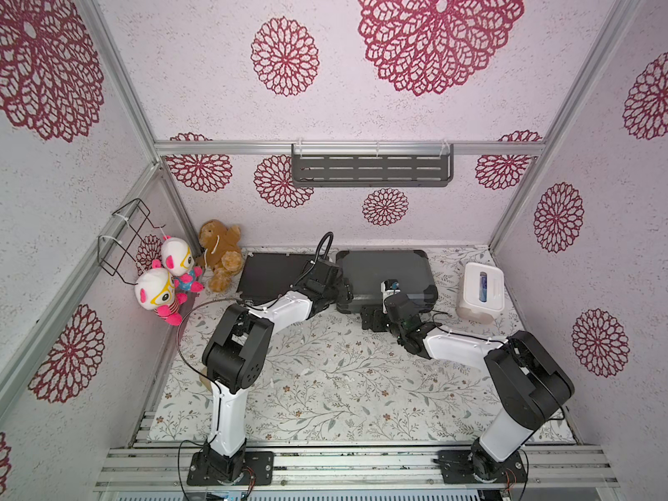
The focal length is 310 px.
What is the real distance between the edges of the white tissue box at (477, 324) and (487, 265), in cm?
20.6
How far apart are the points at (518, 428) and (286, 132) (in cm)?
91.9
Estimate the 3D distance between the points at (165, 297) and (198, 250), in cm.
41.1
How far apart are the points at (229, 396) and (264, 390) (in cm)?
34.4
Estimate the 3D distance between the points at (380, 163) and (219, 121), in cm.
48.7
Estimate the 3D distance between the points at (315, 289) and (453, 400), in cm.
49.7
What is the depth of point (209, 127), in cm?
91.4
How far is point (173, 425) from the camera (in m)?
0.824
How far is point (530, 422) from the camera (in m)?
0.479
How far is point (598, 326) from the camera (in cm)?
79.8
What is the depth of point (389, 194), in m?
1.112
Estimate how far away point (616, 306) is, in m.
0.745
